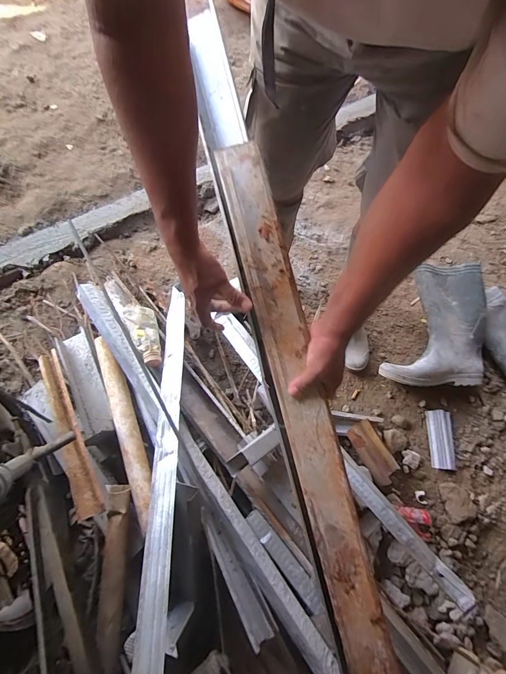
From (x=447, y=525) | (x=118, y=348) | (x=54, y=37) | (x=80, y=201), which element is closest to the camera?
(x=118, y=348)

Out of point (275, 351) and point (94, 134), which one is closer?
point (275, 351)

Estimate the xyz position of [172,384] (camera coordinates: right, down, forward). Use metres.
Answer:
(-0.178, 0.106, 0.698)

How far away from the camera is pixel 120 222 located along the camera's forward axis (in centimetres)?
108.4

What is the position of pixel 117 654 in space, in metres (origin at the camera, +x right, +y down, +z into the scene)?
(-0.273, 0.642, 0.635)

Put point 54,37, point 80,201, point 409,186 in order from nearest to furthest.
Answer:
1. point 409,186
2. point 80,201
3. point 54,37

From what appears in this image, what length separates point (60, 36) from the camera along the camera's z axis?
1.46 m

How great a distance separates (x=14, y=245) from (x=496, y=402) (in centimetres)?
157.0

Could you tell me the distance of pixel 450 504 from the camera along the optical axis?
2.678 ft

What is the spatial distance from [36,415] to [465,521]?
1.11 metres

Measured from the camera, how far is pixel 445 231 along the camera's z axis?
0.33 meters

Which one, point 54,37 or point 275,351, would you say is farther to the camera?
point 54,37

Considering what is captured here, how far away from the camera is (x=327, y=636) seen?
0.60m

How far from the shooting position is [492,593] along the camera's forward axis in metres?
0.77

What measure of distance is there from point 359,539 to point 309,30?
28.91 inches

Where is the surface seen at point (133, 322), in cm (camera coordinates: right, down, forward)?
(-29.7, -3.7, 78.1)

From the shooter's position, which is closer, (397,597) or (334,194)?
(397,597)

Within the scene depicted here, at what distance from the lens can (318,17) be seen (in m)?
0.24

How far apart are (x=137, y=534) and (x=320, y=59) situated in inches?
37.17

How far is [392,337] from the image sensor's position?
100.6 cm

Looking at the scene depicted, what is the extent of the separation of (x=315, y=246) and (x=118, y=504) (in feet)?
3.20

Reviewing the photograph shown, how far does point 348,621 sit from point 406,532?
0.26 metres

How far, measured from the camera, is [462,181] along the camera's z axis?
0.992 feet
